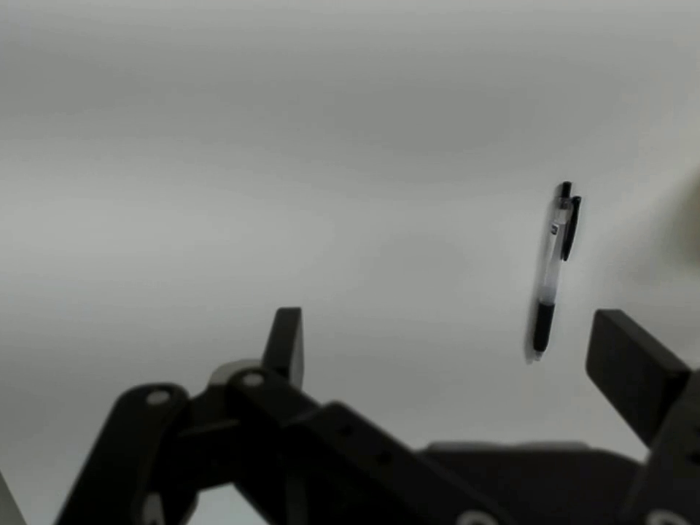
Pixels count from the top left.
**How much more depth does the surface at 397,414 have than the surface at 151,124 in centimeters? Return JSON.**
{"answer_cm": 7.8}

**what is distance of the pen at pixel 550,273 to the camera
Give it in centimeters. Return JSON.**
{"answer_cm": 38.7}

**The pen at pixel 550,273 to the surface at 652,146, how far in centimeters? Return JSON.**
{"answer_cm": 10.4}

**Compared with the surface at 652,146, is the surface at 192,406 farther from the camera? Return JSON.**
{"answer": false}

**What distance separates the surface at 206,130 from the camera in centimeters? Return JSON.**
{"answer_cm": 38.6}

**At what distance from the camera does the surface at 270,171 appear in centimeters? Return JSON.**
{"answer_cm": 39.1}

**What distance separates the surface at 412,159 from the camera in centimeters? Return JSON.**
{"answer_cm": 37.0}

